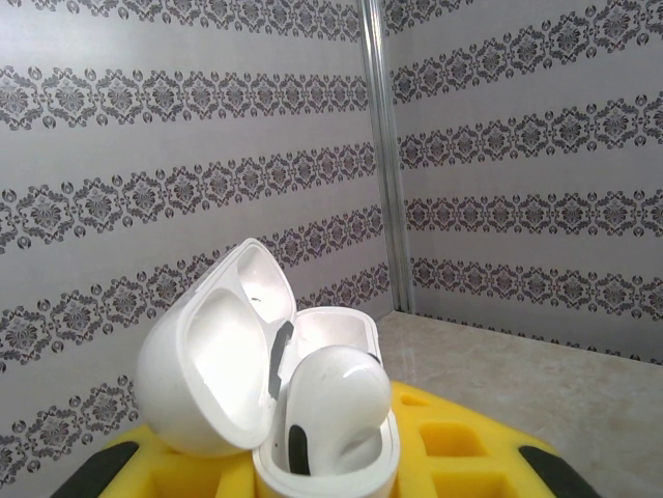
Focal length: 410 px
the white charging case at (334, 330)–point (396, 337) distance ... 713 millimeters
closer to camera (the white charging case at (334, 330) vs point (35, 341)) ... the white charging case at (334, 330)
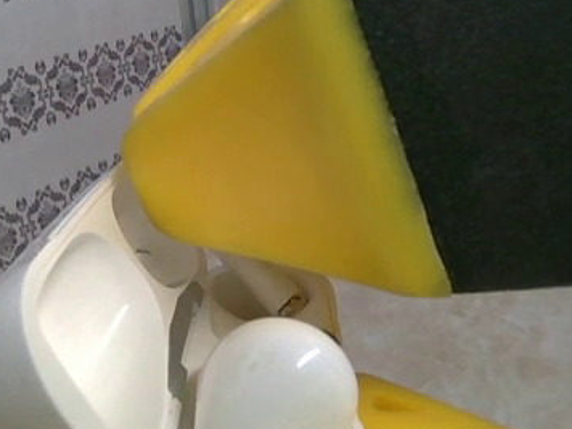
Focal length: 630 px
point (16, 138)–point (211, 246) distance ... 622 millimeters
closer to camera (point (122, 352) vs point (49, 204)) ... point (122, 352)
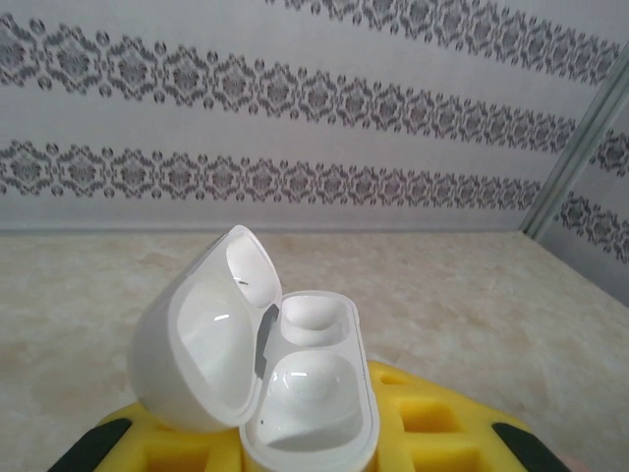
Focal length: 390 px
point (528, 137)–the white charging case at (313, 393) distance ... 815 millimeters
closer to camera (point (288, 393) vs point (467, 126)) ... point (288, 393)
